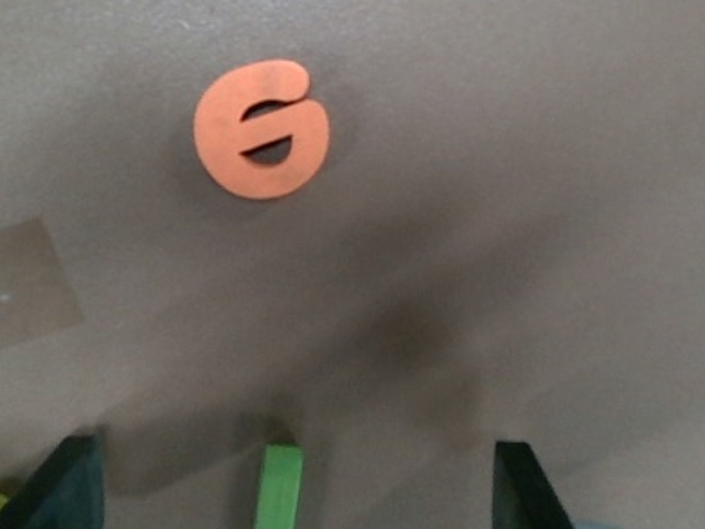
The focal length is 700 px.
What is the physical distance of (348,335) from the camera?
0.493ft

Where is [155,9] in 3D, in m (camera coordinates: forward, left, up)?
(0.130, 0.038, 0.049)

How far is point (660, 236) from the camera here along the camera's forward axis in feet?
0.484

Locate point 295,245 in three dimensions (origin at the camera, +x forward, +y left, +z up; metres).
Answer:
(0.144, 0.012, 0.004)

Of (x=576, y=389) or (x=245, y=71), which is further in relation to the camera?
(x=576, y=389)

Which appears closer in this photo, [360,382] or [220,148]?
[220,148]

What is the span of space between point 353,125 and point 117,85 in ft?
0.154

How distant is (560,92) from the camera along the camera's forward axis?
13.8 cm

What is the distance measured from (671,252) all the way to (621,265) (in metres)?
0.011

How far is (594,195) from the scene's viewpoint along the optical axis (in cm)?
14.4

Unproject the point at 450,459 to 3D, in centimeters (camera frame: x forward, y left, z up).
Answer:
(15.9, -2.2, -4.3)

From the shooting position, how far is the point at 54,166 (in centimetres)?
13.7

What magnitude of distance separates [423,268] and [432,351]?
0.019 m

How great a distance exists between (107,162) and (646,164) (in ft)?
0.362

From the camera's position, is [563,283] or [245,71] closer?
[245,71]

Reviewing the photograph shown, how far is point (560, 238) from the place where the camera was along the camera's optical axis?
0.147 meters

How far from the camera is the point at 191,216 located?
14.1 centimetres

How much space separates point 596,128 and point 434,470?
82 mm

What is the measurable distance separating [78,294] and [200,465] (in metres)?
0.046

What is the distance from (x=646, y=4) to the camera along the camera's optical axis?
0.441 feet

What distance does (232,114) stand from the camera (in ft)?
0.422
